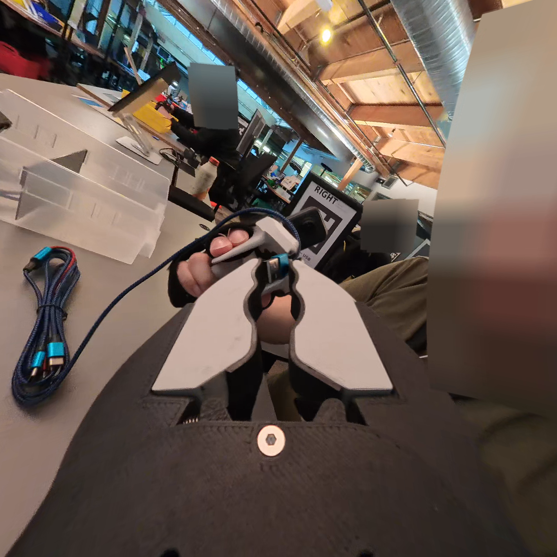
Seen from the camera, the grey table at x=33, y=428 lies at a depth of 16.3 centimeters.
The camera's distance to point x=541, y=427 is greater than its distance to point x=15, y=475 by 7.8 centimeters.
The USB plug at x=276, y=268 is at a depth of 13.4 centimeters.
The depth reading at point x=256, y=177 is 221.1 centimeters.
